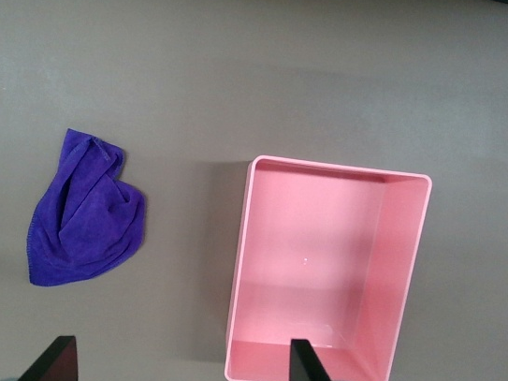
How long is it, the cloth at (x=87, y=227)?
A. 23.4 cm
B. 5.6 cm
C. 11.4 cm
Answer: A
